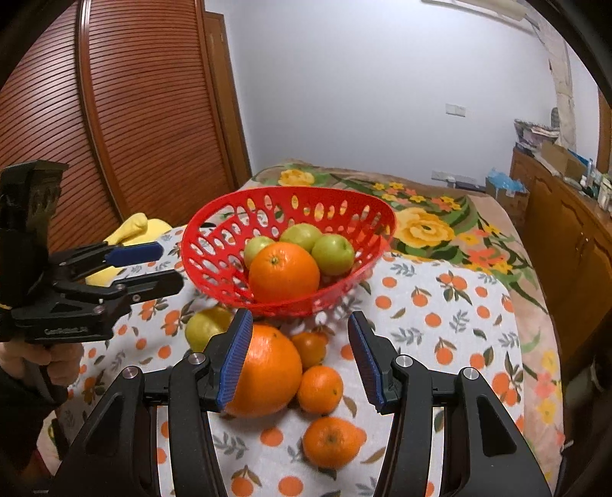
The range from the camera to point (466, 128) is 135.4 centimetres.
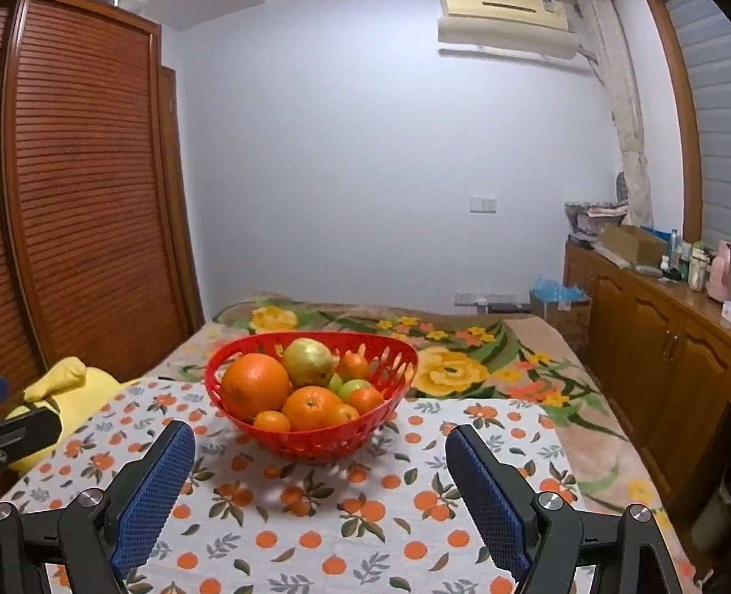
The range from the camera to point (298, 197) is 218.4 centimetres.
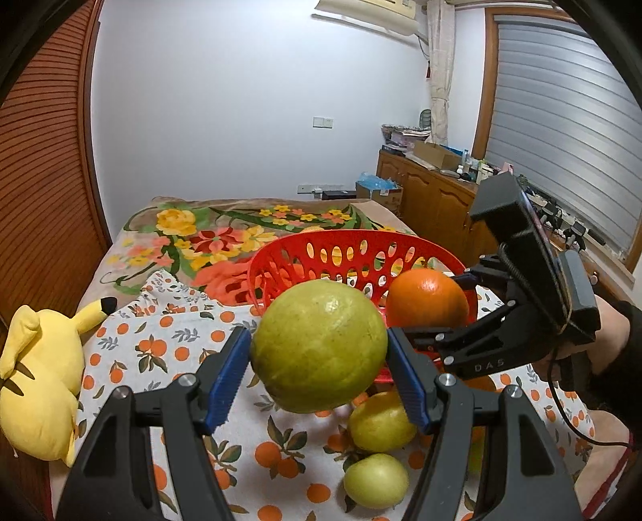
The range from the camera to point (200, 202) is 115.2 centimetres.
